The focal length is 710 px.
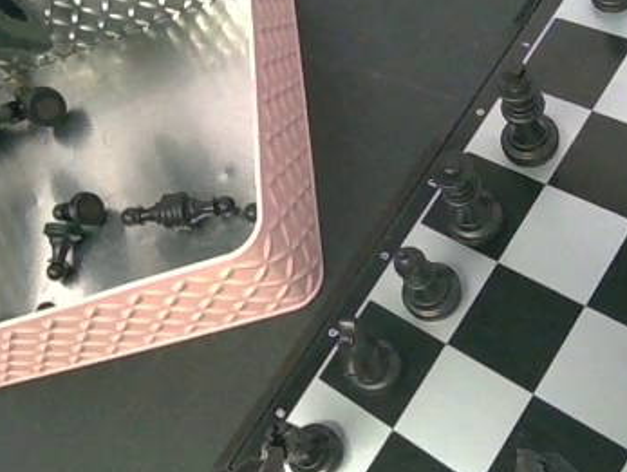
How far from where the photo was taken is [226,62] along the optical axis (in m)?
0.333

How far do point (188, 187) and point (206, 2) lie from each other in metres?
0.103

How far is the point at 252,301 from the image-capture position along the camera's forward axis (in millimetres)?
254

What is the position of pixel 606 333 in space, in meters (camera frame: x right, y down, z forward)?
(0.087, 0.029, 0.203)

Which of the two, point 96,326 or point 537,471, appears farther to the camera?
point 96,326

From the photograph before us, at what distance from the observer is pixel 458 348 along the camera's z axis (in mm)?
220

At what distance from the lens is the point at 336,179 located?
0.935 ft

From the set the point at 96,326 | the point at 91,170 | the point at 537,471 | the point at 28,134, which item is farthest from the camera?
the point at 28,134

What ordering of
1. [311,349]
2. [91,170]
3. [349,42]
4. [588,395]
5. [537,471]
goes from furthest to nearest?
[91,170] > [349,42] > [311,349] > [588,395] > [537,471]

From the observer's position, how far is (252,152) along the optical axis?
0.305 metres

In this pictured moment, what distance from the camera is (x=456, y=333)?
22.2cm

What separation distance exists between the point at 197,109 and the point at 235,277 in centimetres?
11.7

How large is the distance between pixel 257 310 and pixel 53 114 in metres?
0.162

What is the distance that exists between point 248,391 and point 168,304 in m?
0.043

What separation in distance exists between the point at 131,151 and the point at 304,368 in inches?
5.90

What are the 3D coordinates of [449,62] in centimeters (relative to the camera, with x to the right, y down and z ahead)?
(5.6, -7.1, 28.7)

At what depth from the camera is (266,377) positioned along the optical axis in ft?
0.854

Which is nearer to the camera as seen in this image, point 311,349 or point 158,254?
point 311,349

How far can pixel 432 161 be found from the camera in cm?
25.3

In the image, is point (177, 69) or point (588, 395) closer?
point (588, 395)

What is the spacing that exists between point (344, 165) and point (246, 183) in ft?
0.139

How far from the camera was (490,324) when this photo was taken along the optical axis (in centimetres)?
21.9

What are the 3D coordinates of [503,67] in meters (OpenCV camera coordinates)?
(0.070, -0.062, 0.258)
